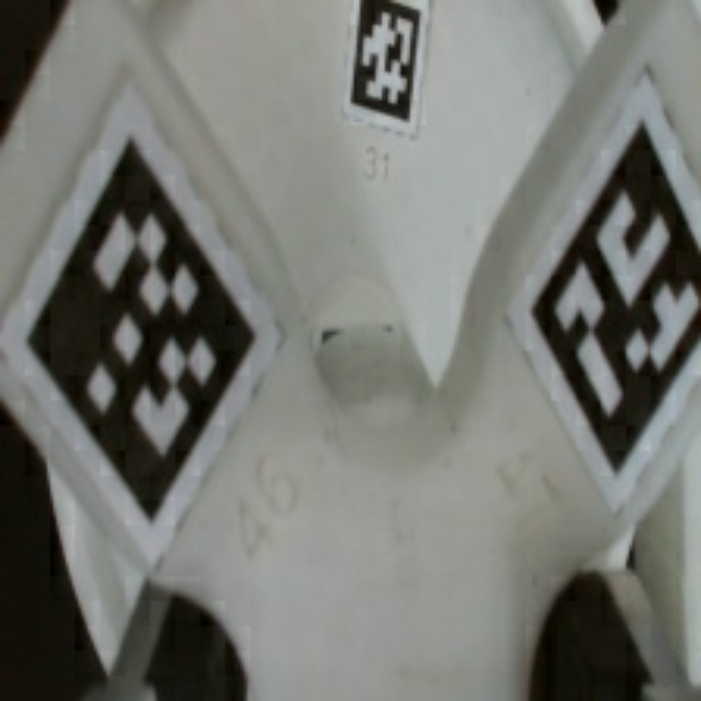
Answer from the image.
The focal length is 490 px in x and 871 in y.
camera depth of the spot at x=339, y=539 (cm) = 6.6
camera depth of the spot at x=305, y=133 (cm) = 16.7
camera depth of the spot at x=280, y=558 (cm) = 6.6
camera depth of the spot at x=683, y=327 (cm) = 6.7
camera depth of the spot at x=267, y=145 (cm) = 16.7
